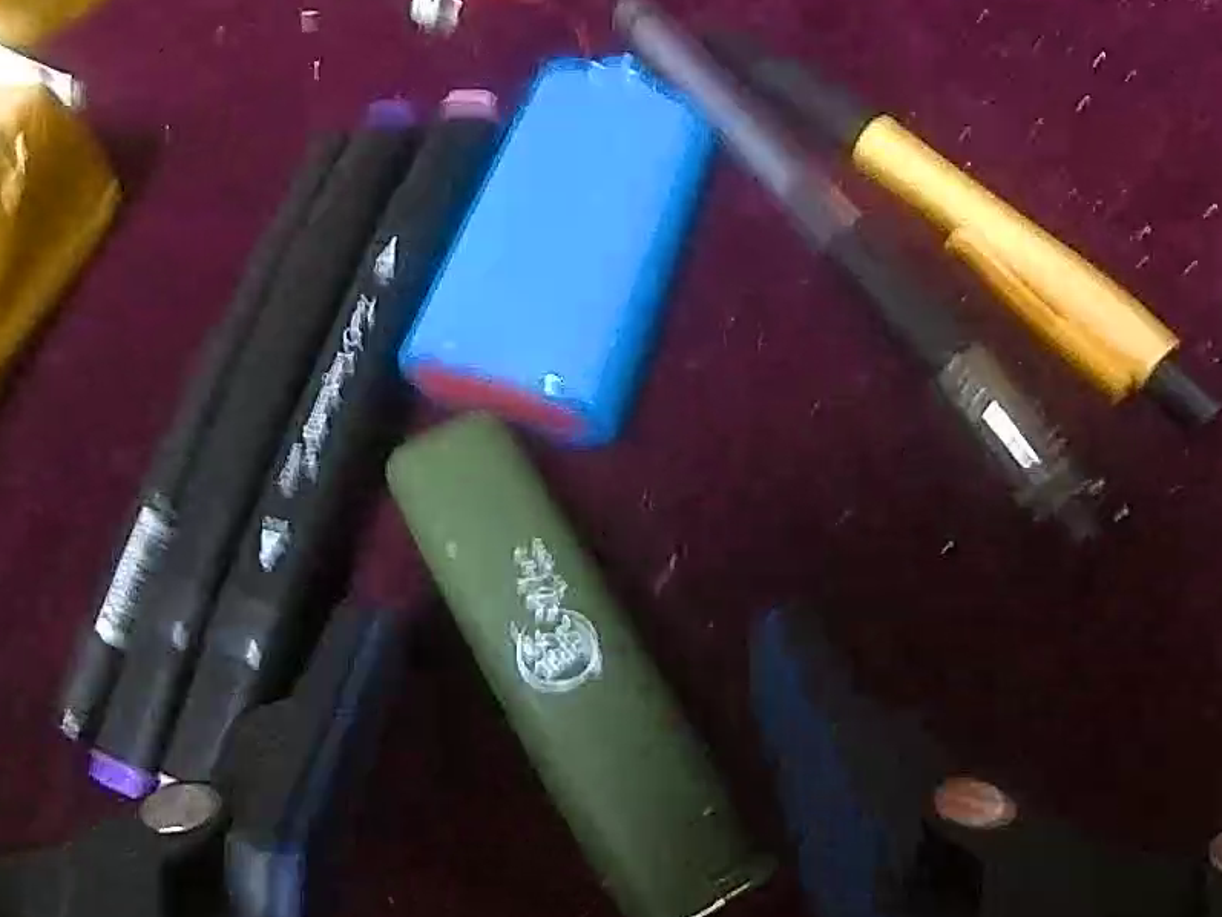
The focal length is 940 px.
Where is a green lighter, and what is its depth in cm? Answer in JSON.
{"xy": [617, 753], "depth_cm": 11.2}
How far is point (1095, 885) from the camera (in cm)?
6.1
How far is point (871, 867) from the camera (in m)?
0.070
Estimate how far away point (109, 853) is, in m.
0.067
